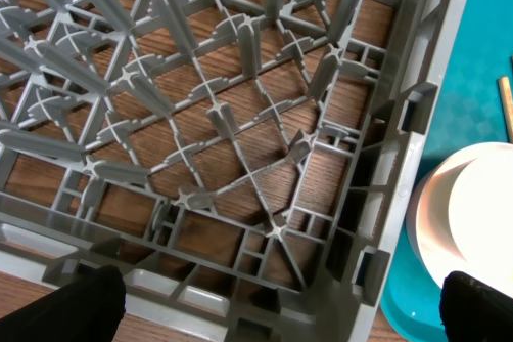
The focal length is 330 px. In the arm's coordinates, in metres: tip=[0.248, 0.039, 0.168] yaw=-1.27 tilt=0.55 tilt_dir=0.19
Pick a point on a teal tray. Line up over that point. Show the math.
Teal tray: at (500, 32)
Going straight down, the gripper lands at: (267, 230)
Gap right in the image: about 0.203 m
Gap up in the image: about 0.174 m
Image right, in the arm's axes = (cos(yaw), sin(yaw)) = (cos(-1.27), sin(-1.27)) = (0.296, -0.955)
Image up, in the arm's axes = (-sin(yaw), cos(yaw)) = (0.955, 0.296)
Move = gap right * image right + gap up * image up = 0.203 * (0.296, -0.955) + 0.174 * (0.955, 0.296) = (0.226, -0.142) m
Goal = tip + move = (0.248, 0.039) + (0.226, -0.142) = (0.474, -0.103) m
Length of the move = sqrt(0.226^2 + (-0.142)^2) = 0.267 m
Lined up before moving (within 0.02 m)? 0.267 >= 0.02, so no
